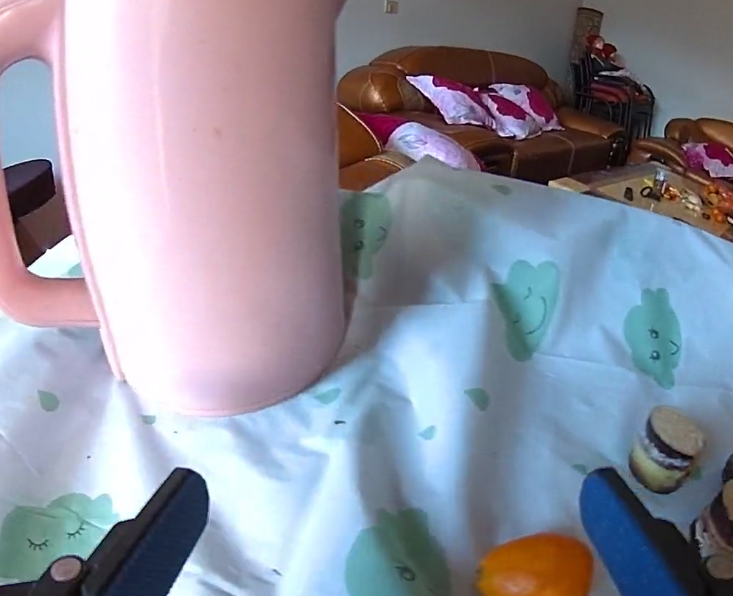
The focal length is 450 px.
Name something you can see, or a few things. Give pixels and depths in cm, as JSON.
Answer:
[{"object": "pink kettle", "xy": [200, 172], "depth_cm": 16.2}, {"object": "orange fruit", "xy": [535, 577], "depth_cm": 11.5}]

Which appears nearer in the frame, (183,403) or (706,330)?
(183,403)

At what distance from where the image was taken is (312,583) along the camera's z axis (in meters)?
0.132

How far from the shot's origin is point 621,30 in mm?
3329

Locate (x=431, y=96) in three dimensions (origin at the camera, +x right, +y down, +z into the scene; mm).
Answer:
(331, -1087, 2232)

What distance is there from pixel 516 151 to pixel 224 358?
227.6 centimetres

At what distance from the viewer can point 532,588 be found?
0.114 m

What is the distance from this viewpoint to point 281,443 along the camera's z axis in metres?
0.192

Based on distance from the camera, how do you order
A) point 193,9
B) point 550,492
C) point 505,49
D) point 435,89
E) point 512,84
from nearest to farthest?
point 193,9 → point 550,492 → point 435,89 → point 512,84 → point 505,49

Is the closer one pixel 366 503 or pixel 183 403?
pixel 366 503

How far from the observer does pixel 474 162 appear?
1.349 meters

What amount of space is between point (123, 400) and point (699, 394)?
332mm

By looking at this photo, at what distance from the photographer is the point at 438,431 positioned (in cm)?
18.5

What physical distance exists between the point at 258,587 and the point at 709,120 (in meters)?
4.396

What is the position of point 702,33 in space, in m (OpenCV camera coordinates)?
(2.967, -2.543, 2.717)

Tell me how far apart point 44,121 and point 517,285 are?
2133 millimetres

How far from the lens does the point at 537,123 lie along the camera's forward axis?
2.597 meters

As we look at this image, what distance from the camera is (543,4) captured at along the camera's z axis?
10.358ft
